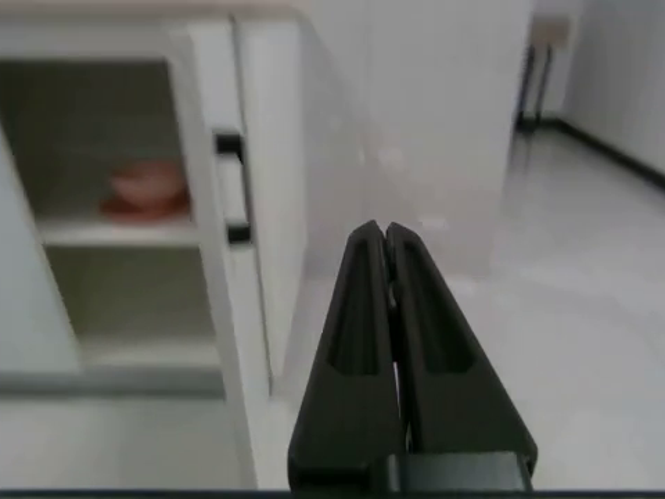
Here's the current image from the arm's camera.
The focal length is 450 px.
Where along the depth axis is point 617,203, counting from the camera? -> 185.0 cm
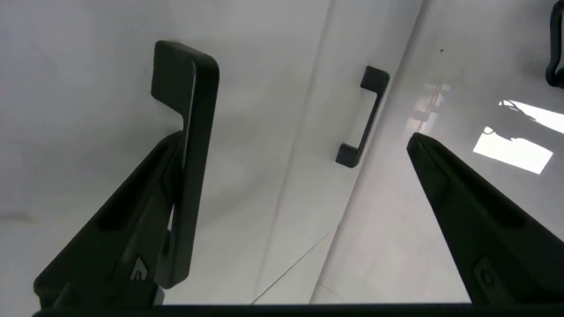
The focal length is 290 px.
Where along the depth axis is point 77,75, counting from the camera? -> 9.0 cm
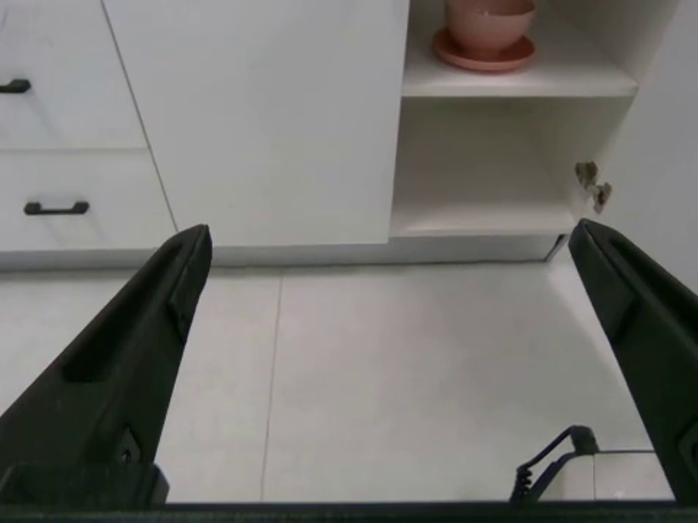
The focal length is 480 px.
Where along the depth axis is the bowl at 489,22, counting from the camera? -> 74.1 cm
